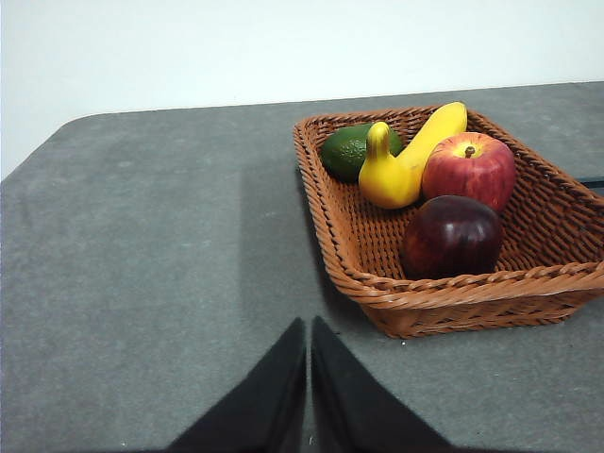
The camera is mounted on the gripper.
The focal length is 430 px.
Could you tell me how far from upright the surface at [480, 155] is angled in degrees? 78
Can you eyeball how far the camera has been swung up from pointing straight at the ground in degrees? 57
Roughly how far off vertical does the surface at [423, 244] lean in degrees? 12
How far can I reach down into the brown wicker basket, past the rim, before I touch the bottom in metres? 0.05
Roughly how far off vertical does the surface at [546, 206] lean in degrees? 24
